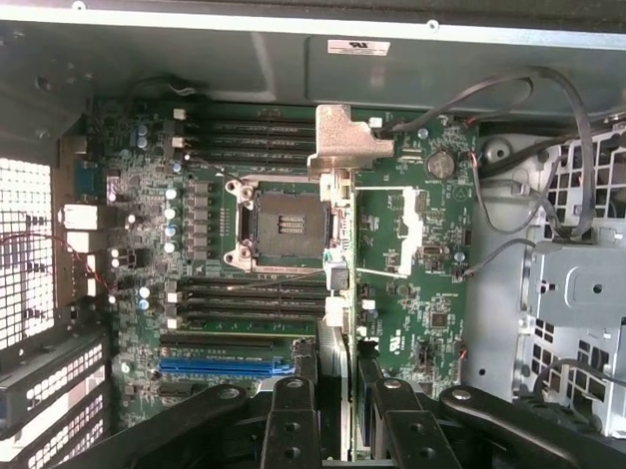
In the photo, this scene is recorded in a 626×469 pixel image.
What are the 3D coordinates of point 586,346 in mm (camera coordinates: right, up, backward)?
(187, -77, -263)

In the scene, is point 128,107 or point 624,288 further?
point 128,107

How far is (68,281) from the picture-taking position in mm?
286

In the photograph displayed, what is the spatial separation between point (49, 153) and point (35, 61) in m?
0.08

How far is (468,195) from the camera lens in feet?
1.01

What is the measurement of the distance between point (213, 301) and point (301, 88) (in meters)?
0.17

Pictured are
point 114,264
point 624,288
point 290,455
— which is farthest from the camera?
point 114,264

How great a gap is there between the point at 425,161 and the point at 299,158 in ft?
0.32

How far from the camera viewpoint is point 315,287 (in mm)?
308

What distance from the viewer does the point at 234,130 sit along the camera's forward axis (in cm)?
30.1

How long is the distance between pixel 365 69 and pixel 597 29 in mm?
109

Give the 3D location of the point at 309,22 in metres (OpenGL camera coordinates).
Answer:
(-0.002, 0.083, -0.155)

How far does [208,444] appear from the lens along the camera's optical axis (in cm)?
8.7

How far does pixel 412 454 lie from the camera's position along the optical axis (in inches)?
2.79

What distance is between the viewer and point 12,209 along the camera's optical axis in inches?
9.18

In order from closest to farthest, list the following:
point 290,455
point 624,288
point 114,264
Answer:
point 290,455, point 624,288, point 114,264

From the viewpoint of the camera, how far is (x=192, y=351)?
12.30 inches

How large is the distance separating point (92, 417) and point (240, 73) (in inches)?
10.64

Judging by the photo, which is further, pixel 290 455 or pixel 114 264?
pixel 114 264

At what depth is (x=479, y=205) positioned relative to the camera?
31.4 centimetres

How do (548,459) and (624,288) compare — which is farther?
(624,288)

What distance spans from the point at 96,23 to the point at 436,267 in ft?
0.86

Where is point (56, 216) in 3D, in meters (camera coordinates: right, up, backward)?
(-0.180, 0.013, -0.273)
